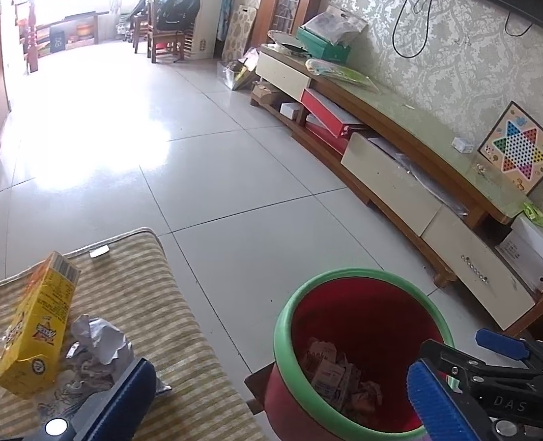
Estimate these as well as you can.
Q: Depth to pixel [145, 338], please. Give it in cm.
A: Roughly 26.8 cm from the viewpoint.
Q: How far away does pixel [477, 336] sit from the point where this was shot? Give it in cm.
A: Estimated at 23.9 cm.
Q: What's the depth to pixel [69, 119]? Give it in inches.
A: Depth: 59.4 in.
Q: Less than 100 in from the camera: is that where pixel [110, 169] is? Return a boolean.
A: true
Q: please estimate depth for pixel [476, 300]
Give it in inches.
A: It's 40.5 in away.
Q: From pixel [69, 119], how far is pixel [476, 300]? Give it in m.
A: My estimate is 2.256 m.
